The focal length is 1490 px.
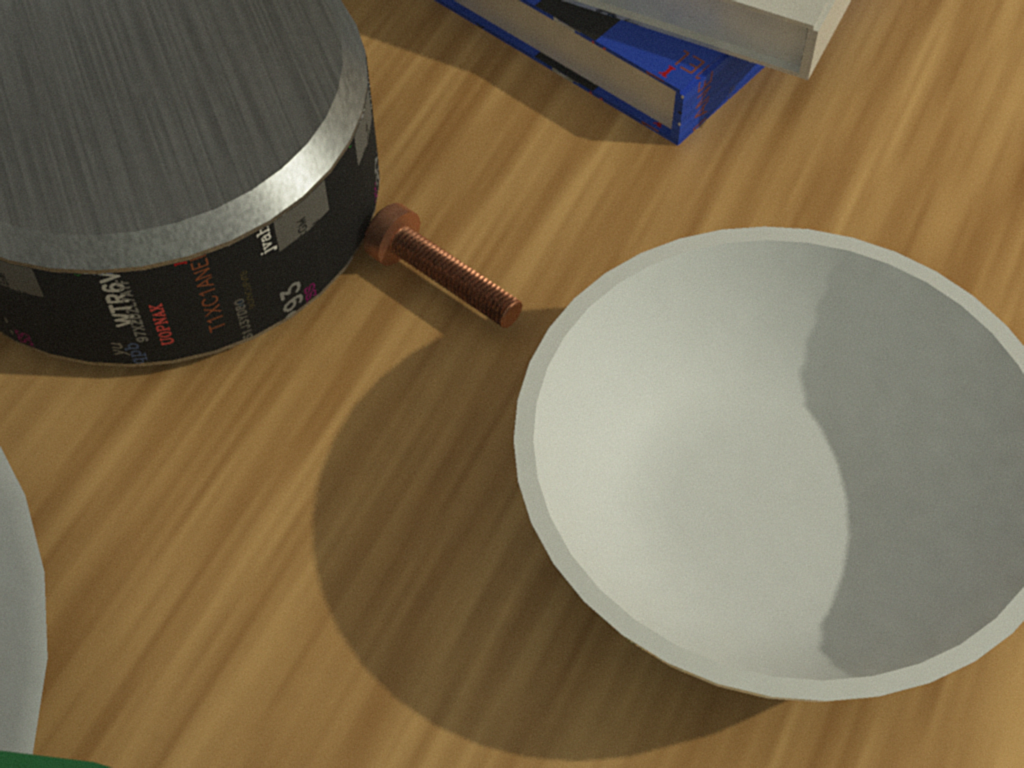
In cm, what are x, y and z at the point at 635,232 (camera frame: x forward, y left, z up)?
(28.5, -2.4, 2.9)

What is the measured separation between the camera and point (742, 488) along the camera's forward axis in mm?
248

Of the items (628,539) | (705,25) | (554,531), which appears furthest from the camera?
(705,25)

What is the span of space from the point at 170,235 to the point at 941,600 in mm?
135

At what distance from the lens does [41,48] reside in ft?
0.868

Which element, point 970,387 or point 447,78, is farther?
point 447,78

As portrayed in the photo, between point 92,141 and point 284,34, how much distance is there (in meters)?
0.040

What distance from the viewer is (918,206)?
288 millimetres

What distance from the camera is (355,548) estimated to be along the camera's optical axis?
0.246m

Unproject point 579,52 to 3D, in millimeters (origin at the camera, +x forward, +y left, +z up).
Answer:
(303, -14, 68)

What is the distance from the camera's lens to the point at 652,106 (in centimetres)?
29.9

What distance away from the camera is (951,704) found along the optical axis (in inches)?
9.06

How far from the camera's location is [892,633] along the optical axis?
22.8 centimetres

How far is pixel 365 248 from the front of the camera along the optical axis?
0.905ft

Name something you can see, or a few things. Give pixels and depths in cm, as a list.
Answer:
- bowl (783, 463): 25.1 cm

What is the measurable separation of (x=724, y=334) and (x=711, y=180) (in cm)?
4.7

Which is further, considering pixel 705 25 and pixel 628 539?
pixel 705 25

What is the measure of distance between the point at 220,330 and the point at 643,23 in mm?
105
